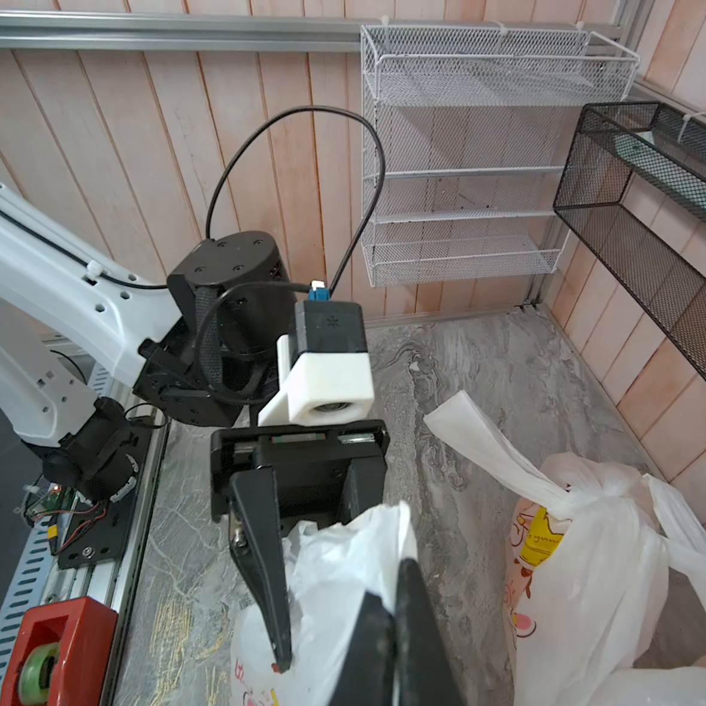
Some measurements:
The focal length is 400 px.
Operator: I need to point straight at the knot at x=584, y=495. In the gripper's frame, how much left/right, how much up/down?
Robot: Right 0.165 meters, down 0.180 meters.
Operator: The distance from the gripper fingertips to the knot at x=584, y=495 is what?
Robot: 0.322 meters.
